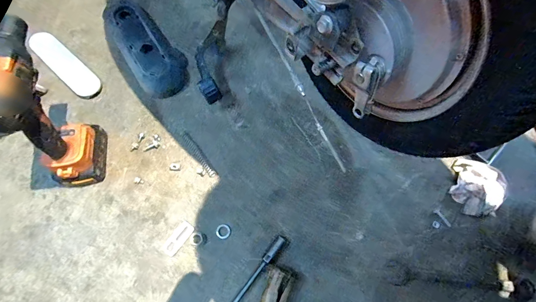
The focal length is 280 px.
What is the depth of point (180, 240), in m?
0.486
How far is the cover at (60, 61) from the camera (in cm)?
61.9
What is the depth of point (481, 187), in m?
0.522
